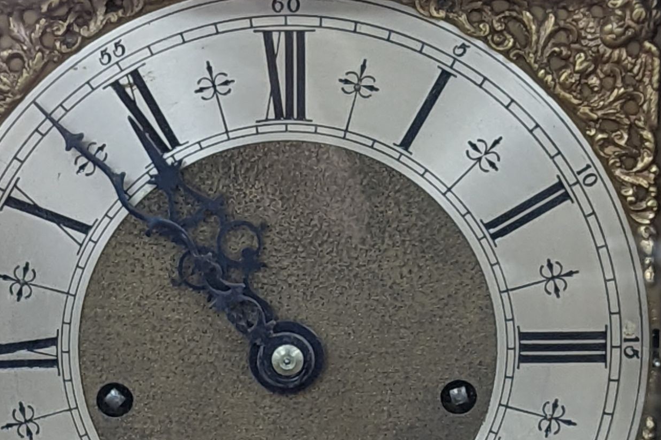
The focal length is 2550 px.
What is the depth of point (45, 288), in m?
0.70
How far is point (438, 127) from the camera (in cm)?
69.3
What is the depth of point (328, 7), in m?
0.69
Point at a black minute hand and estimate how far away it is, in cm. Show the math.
Position in the image: (215, 263)
Opposite edges: (42, 108), (314, 379)
Apparent size = sqrt((314 - 42)^2 + (379 - 108)^2) = 384 px
Actual size ≈ 10.5 cm
Depth = focal length * actual size / apparent size = 2550 * 10.5 / 384 = 69.7 cm
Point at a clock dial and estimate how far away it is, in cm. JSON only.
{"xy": [288, 343], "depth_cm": 69.6}
